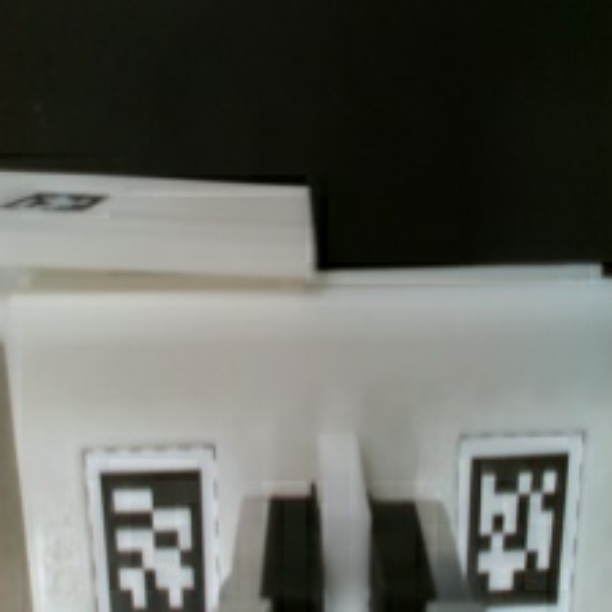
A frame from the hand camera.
Question: How far is pixel <189, 184> located from pixel <383, 181> in inches? Tell me briefly.
Answer: About 2.4 inches.

Question: How far away from the viewer does pixel <555, 225> sit in inches? Tell me briefly.
Answer: I'd estimate 5.4 inches.

Question: Depth to pixel <189, 184>, please. I need it in inches. Tell me briefly.
Answer: I'd say 5.2 inches.

